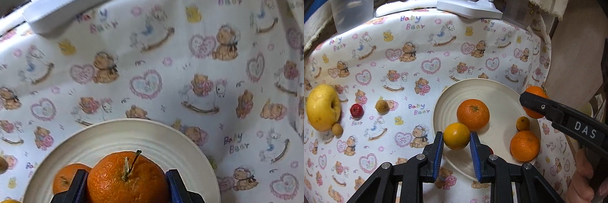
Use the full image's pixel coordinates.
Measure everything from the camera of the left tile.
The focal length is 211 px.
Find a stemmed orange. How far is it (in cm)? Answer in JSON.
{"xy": [126, 190], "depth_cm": 9.6}
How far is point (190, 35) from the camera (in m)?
0.194
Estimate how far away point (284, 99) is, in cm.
21.9
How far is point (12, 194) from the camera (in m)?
0.238
